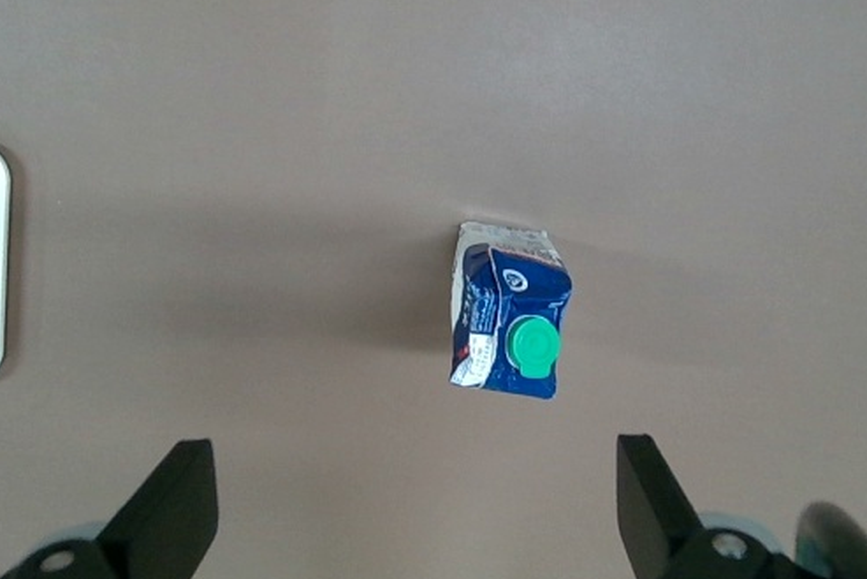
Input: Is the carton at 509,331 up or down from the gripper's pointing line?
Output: It's down in the gripper's frame.
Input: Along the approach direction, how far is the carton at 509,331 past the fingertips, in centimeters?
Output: It's 23.7 cm.
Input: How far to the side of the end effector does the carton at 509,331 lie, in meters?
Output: About 0.041 m right, I think.
